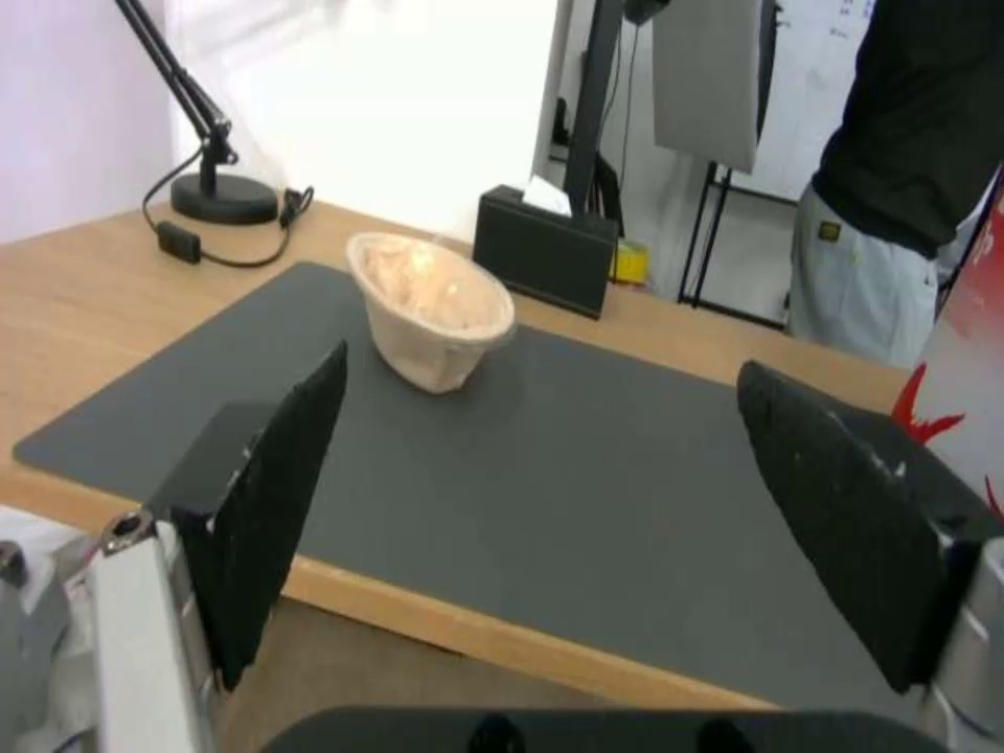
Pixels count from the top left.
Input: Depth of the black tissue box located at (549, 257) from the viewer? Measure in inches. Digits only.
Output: 28.4
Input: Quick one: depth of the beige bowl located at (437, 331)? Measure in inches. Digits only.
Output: 16.1
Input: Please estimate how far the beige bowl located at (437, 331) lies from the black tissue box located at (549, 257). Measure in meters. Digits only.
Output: 0.348
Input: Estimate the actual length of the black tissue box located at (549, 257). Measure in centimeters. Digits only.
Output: 19.4
